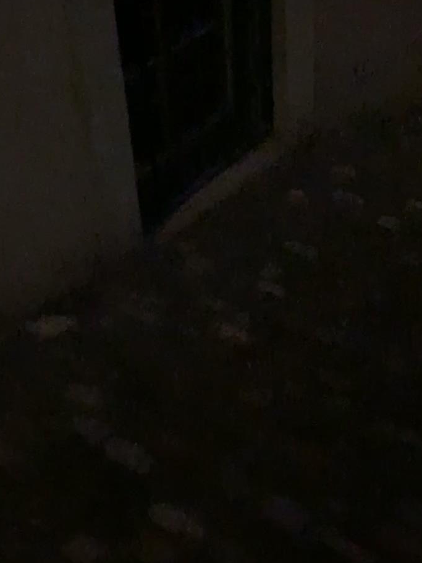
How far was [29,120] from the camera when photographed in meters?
2.13

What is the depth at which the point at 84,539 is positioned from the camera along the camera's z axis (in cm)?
171

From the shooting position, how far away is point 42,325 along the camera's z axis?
89.7 inches

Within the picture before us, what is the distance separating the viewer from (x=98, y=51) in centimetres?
225

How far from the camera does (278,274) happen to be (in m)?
2.57

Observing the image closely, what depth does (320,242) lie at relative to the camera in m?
2.73

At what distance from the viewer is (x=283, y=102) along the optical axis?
3135 millimetres

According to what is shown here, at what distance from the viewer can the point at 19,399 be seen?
6.69 feet

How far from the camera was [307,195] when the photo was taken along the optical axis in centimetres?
297
